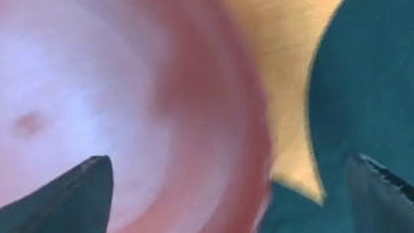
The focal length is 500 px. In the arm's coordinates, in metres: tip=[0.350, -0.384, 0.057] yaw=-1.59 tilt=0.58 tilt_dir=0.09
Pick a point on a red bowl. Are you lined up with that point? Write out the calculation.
Red bowl: at (29, 105)
Spot straight below the gripper: (234, 132)
Gap right in the image ≈ -0.077 m
Gap up in the image ≈ 0.009 m
Image right, in the arm's axes = (cos(yaw), sin(yaw)) = (cos(-1.59), sin(-1.59)) = (-0.019, -1.000)
Image up, in the arm's axes = (-sin(yaw), cos(yaw)) = (1.000, -0.019)
Move = gap right × image right + gap up × image up = -0.077 × (-0.019, -1.000) + 0.009 × (1.000, -0.019) = (0.010, 0.077) m
Target = tip + move = (0.350, -0.384) + (0.010, 0.077) = (0.360, -0.307) m
Length of the move = √(0.010² + 0.077²) = 0.078 m
Lined up (within 0.02 m)? 0.078 ≥ 0.02, so no
